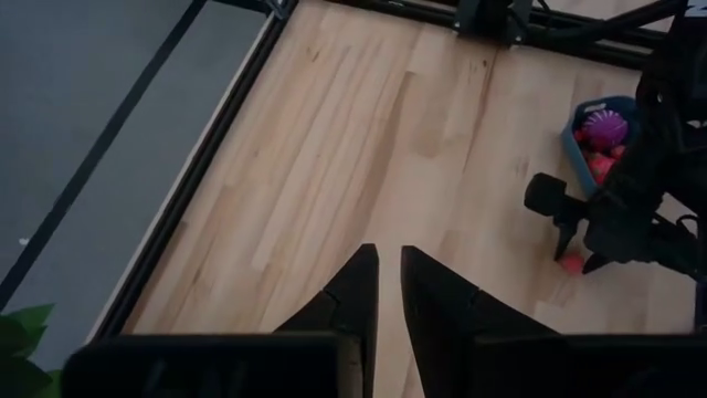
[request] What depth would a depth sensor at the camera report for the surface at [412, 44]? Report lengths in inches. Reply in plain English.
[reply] The depth is 25.4 inches.
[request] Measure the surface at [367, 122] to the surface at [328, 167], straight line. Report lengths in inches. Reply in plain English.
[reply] I'd say 4.0 inches.
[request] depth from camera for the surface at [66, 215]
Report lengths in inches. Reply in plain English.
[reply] It's 58.1 inches away.
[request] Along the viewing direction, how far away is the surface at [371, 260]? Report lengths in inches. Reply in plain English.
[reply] Approximately 3.7 inches.
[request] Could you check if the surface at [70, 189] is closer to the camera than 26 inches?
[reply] no
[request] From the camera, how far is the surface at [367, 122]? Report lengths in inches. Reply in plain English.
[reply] Around 23.4 inches.
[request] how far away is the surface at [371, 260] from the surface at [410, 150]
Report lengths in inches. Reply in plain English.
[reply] About 19.4 inches apart.
